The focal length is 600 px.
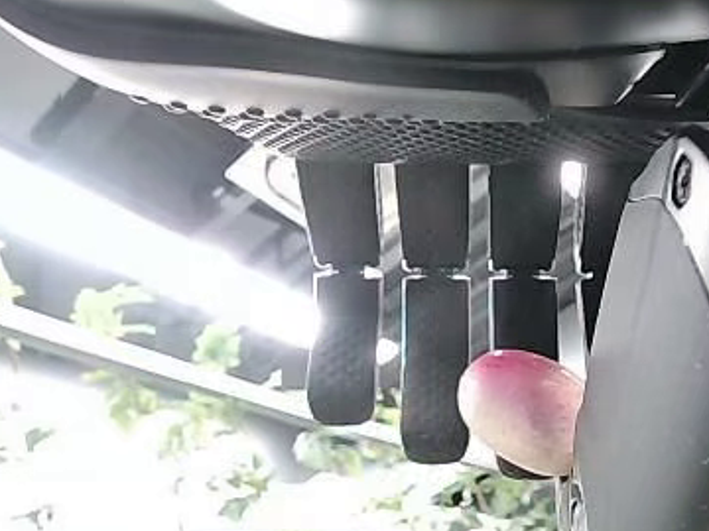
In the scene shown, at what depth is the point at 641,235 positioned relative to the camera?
0.218 feet

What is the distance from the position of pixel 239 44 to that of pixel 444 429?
0.114 m

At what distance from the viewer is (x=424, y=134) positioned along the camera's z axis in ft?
0.306

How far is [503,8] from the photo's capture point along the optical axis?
53 mm

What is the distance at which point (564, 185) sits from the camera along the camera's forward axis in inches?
5.68

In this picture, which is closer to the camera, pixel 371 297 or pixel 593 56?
pixel 593 56

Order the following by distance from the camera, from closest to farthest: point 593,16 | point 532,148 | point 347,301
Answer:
point 593,16 < point 532,148 < point 347,301

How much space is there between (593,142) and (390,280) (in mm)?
85

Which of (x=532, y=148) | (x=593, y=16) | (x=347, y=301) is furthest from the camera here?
(x=347, y=301)

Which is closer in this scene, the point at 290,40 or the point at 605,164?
the point at 290,40

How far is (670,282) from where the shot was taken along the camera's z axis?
0.057 meters

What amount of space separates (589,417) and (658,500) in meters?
0.023

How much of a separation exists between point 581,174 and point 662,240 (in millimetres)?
75

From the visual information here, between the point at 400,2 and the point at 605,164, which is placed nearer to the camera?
the point at 400,2

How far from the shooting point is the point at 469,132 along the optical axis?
8.9 cm

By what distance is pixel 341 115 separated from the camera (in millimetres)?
71

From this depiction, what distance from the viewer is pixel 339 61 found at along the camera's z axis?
61 mm

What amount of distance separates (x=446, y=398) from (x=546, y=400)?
0.056 metres

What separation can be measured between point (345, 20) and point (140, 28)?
19 mm

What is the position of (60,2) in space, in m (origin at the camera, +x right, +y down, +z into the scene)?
(-0.025, -0.023, 0.062)

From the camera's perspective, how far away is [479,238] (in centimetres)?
15.8

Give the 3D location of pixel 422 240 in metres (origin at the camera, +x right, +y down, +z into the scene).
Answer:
(0.018, -0.006, 0.156)

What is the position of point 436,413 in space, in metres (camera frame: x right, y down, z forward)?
(0.021, 0.039, 0.152)
